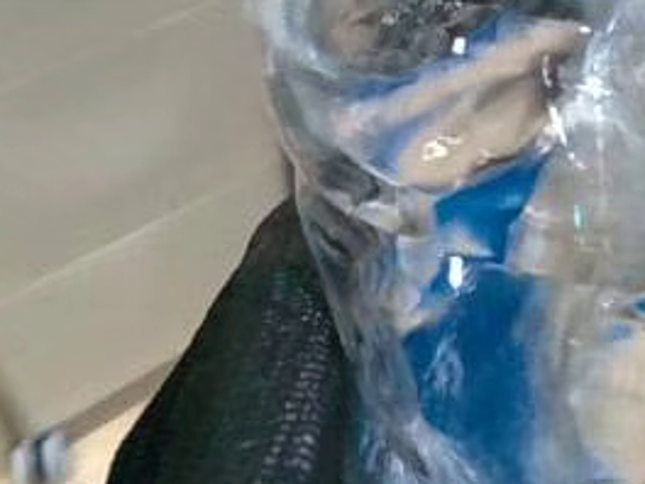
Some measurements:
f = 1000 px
distance from camera to the point at (52, 262)? Measure in inches. No need to be exact.
=> 29
Give the depth of the point at (448, 431) relative to the camera. Measure in inches. No need to be exact.
=> 3
Say which is more distant from the camera: the point at (40, 270) or the point at (316, 199).
=> point at (40, 270)
